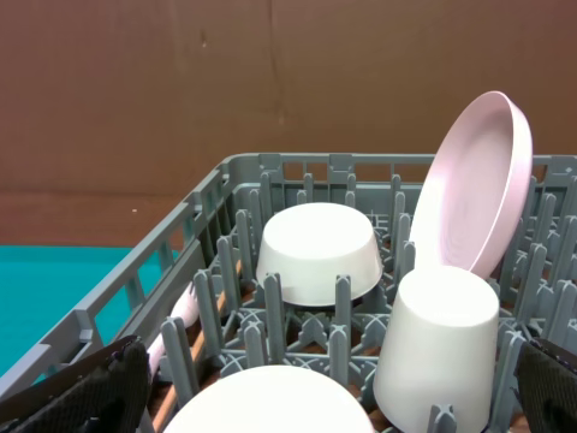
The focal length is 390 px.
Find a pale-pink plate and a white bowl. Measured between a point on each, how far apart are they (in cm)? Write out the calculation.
Pale-pink plate: at (471, 202), depth ≈ 34.4 cm
White bowl: at (319, 241), depth ≈ 32.5 cm
Difference in the image plane ≈ 13.8 cm
Depth difference = 34.4 - 32.5 = 1.9 cm
Total distance = √(difference in the image plane² + depth difference²) = √(13.8² + 1.9²) = 13.9 cm
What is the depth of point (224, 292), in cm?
34.8
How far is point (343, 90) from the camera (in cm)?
56.0
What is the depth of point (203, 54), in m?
0.56
